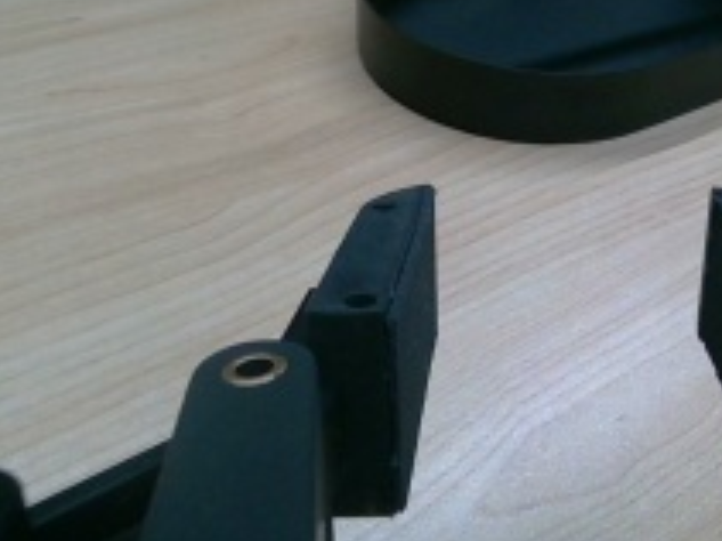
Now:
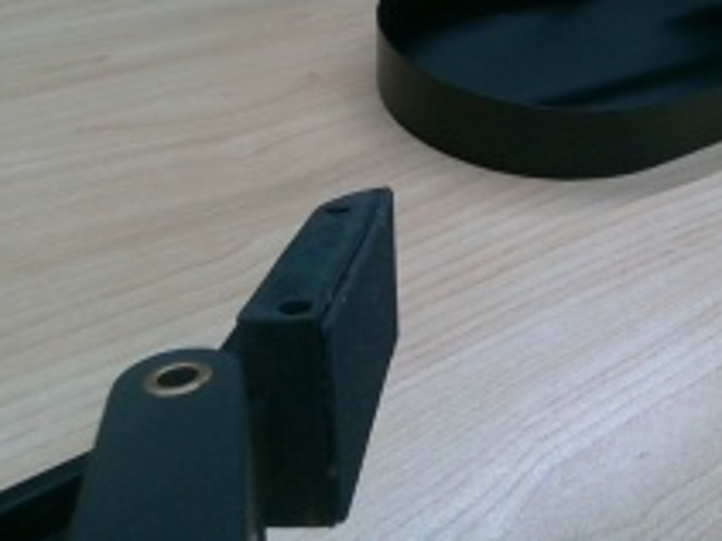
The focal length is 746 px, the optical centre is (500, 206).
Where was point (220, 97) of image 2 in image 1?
[197, 60]
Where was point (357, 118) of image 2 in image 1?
[337, 81]
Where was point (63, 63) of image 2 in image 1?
[34, 24]
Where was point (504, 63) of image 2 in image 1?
[487, 26]
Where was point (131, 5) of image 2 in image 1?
out of view
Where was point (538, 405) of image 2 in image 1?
[519, 369]
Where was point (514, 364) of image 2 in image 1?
[495, 329]
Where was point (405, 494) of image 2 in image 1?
hidden
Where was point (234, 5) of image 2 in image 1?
out of view
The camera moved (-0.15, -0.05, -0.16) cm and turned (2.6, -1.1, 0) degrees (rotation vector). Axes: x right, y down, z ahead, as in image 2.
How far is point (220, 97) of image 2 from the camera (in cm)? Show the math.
Match in image 1: (197, 60)
Lens distortion: small
With the camera's turn undone = (197, 60) rotated by (-2.6, 1.1, 0) degrees = (216, 96)
Shift in x = 216 - 220 = -4 px, too small to triangulate
Estimated depth ≈ 31.4 cm
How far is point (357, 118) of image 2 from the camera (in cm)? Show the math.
Match in image 1: (337, 81)
Lens distortion: small
With the camera's turn undone = (337, 81) rotated by (-2.6, 1.1, 0) degrees = (353, 116)
Shift in x = 353 - 357 = -4 px, too small to triangulate
Estimated depth ≈ 30.8 cm
